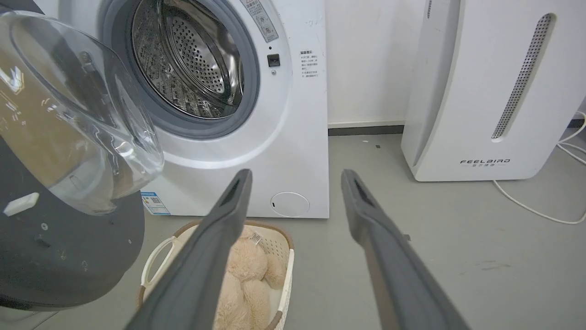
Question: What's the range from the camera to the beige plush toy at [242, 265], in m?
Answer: 0.496 m.

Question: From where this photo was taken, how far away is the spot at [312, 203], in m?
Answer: 0.638 m.

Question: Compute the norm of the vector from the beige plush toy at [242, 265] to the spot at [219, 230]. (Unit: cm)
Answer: 46.9 cm.

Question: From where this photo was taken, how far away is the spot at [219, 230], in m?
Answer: 0.080 m.

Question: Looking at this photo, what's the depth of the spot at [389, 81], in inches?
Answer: 34.7 in.

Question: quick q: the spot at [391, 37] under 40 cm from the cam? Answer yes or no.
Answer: No.

